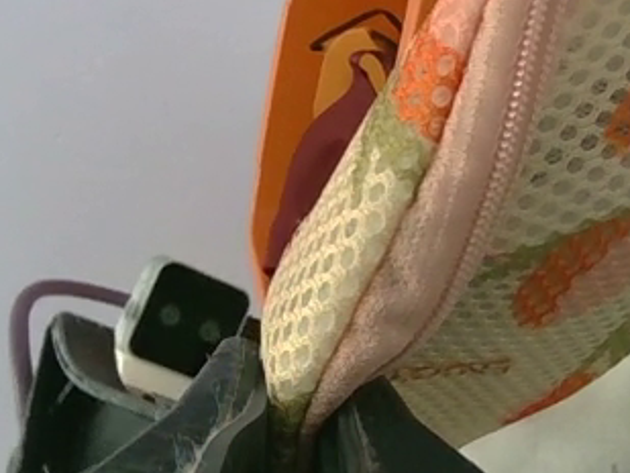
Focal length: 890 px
How far is the spot at pixel 327,151 from me, looking through this camera, in inches? -> 23.6 in.
What's the spatial distance between the spot at pixel 598,58 and the spot at pixel 194,11, in inches? -> 32.7 in.
Estimate depth: the spot at pixel 598,58. (Unit: inches) -> 4.9 in.
How far is the spot at pixel 233,325 from where the picture was taken, in inches? -> 14.1 in.
Which is nearest the camera out of the spot at pixel 68,359 and the spot at pixel 92,102? -> The spot at pixel 68,359.
The spot at pixel 194,11 is how far from the camera, in inches? -> 35.9 in.
